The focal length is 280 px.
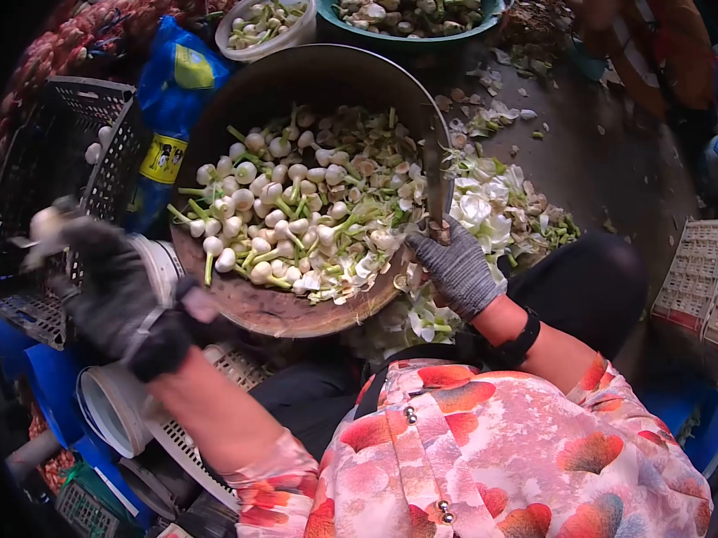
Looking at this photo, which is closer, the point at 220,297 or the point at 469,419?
the point at 469,419

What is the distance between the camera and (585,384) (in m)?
0.215

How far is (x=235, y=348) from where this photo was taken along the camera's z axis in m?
0.726

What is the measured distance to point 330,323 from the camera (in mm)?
526

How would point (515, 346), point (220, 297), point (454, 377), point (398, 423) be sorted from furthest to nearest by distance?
point (220, 297)
point (454, 377)
point (515, 346)
point (398, 423)

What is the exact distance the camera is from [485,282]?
10.67 inches

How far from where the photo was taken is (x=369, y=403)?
308 millimetres

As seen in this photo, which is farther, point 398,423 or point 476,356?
point 476,356

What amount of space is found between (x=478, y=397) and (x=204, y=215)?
65.8cm

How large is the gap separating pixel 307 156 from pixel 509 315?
2.045 ft

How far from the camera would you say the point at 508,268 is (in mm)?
615

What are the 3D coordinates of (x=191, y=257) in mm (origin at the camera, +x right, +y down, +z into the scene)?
(-390, -27, 556)

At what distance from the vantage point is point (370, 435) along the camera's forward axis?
21.8 centimetres

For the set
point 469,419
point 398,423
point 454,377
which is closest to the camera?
point 469,419

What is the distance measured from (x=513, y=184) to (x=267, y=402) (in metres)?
0.737

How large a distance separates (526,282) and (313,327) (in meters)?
0.390

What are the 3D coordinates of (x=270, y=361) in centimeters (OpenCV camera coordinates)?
(-26.0, 26.5, 74.0)

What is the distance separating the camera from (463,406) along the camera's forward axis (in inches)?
8.16

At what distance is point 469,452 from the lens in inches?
6.52

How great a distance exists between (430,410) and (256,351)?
2.141ft

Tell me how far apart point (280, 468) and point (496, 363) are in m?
0.267

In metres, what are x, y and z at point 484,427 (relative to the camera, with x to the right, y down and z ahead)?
(0.100, 0.129, 0.179)

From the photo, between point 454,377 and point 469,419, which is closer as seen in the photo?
point 469,419
